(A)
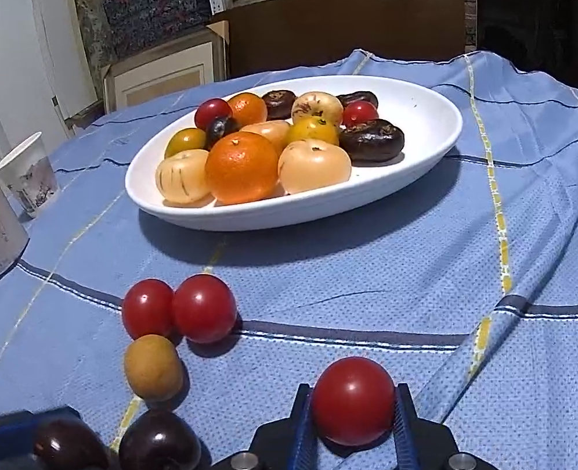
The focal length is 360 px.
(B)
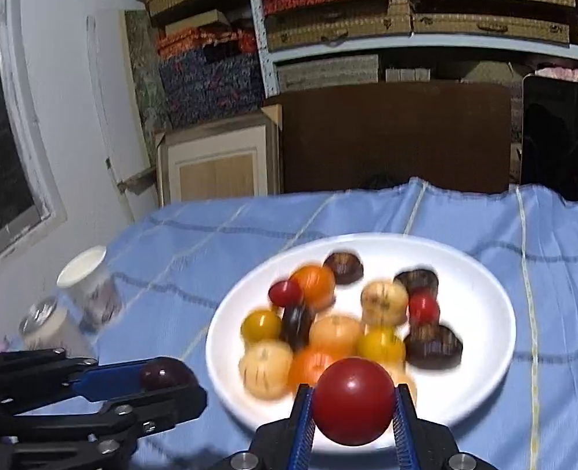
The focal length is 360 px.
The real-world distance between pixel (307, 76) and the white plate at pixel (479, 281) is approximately 1200 mm.
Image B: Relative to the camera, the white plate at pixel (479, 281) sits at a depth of 292 mm.
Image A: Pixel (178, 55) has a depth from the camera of 1252 mm.
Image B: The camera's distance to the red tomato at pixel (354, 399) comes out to 97 mm.
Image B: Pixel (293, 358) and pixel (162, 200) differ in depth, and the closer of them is pixel (293, 358).
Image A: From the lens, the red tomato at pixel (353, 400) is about 96 mm away.
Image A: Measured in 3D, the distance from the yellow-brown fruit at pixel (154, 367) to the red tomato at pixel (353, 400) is 81 mm.
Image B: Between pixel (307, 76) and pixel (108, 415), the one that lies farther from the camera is pixel (307, 76).
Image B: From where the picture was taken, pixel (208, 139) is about 1463 mm away.
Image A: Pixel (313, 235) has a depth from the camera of 202 mm.
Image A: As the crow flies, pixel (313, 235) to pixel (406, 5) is 1144 mm.
